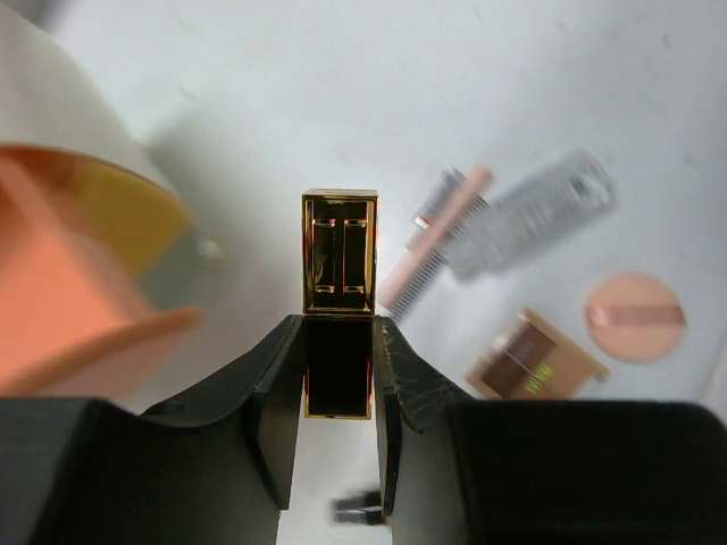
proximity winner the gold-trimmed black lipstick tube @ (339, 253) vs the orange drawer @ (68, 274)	gold-trimmed black lipstick tube
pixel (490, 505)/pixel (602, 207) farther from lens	pixel (602, 207)
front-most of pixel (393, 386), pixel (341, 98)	pixel (393, 386)
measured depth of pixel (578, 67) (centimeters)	33.5
